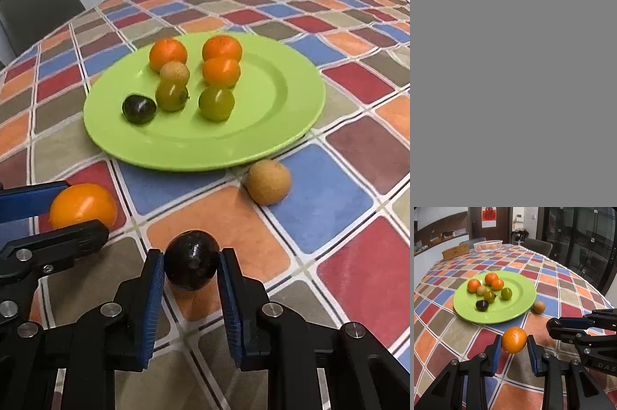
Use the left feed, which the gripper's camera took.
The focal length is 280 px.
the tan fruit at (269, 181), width 0.028 m.
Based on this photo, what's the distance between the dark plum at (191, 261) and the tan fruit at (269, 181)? 0.069 m.
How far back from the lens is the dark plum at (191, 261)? 0.114 m.
